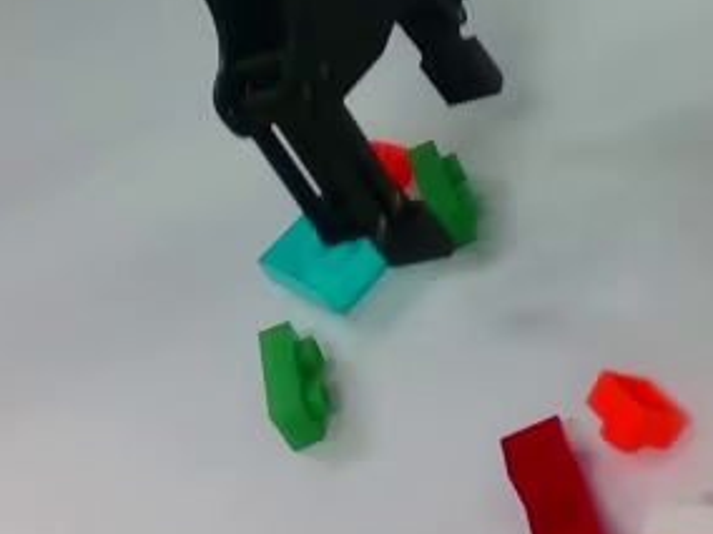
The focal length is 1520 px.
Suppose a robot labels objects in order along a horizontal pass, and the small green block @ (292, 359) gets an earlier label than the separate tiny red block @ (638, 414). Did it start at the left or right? left
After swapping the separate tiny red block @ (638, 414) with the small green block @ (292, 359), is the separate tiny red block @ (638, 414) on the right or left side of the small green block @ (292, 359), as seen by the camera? left
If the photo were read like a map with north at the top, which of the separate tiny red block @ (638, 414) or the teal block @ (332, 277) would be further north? the teal block
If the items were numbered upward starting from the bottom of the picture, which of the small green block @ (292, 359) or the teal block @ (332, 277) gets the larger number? the teal block
